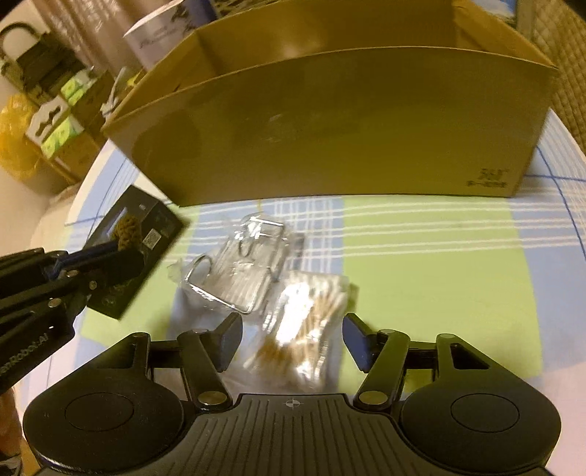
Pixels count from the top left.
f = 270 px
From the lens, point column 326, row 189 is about 0.219 m away.
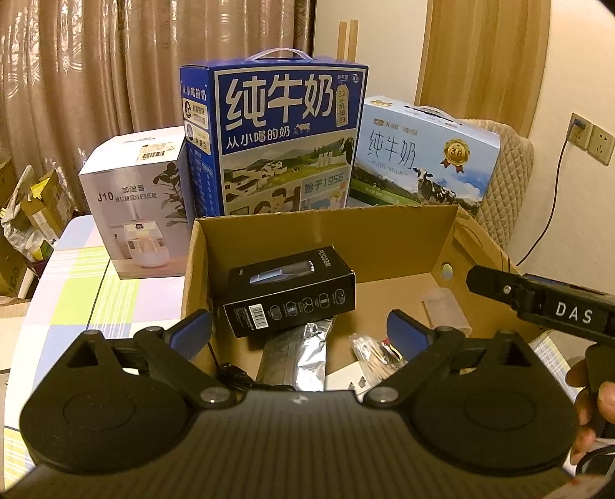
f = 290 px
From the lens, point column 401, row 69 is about 0.551 m away.
